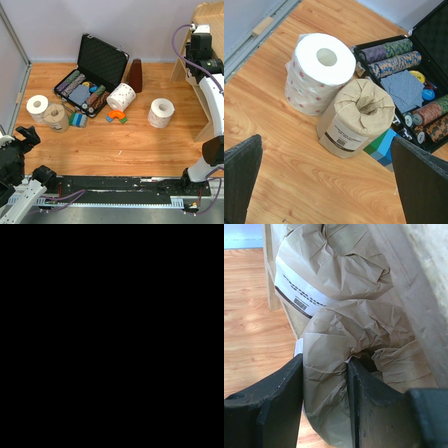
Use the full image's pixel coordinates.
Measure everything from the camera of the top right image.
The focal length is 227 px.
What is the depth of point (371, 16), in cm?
68.1
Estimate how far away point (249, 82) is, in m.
0.45
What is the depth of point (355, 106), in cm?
35.8
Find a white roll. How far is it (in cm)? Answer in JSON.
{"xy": [319, 73], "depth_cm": 36.4}
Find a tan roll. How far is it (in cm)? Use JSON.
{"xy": [357, 118], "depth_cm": 34.5}
